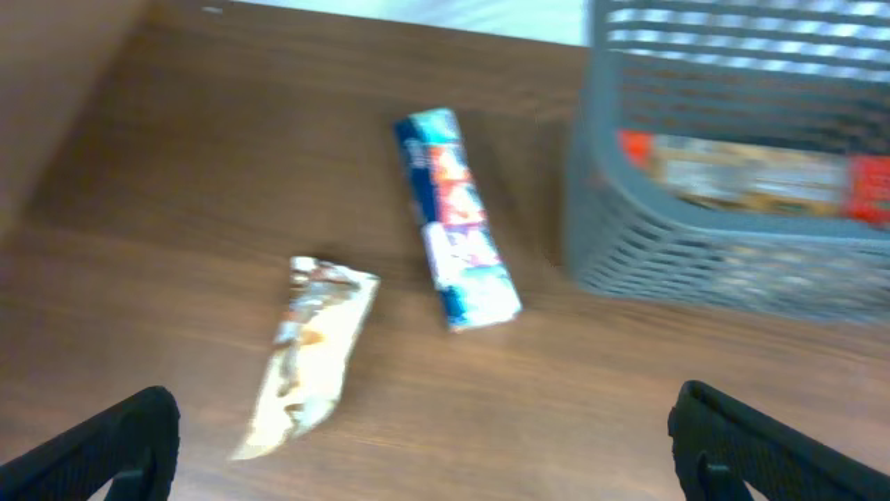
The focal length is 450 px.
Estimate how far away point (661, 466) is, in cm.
45.8
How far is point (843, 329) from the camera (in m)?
0.513
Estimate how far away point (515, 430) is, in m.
0.471
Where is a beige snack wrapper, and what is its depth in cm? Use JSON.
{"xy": [331, 290], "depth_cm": 47.3}
